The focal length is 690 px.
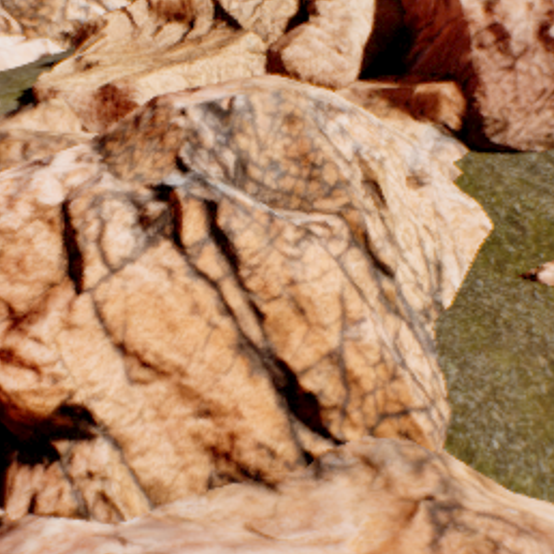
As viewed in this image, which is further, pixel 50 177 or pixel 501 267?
pixel 501 267

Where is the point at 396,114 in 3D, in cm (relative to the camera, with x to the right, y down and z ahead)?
(191, -266, 1143)

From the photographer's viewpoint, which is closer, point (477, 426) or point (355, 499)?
point (355, 499)

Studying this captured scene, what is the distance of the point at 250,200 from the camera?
7007 mm

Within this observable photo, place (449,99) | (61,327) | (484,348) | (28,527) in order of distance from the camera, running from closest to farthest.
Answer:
1. (28,527)
2. (61,327)
3. (484,348)
4. (449,99)

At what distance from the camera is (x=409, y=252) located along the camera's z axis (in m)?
8.62

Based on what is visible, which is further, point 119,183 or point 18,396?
point 119,183

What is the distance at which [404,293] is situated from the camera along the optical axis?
8.21 m

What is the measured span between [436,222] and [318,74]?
4.00 metres

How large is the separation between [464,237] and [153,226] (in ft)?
15.7

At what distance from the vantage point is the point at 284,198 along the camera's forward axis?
7.55 meters

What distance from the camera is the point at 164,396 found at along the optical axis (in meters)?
6.61

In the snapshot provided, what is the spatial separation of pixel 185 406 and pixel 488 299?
445 centimetres

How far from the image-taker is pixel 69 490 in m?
6.09

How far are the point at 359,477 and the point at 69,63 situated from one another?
353 inches

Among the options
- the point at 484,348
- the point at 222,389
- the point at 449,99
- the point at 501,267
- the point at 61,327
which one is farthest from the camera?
the point at 449,99

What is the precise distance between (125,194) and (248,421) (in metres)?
2.61

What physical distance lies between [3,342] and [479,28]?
882cm

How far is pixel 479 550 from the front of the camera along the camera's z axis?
576cm

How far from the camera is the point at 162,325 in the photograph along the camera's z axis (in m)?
6.57

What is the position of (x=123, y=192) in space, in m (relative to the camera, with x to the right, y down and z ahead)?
(-1.59, -0.87, 6.90)

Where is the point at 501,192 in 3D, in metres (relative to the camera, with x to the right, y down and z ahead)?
(3.28, -1.26, 10.46)

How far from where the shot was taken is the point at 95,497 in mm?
6023
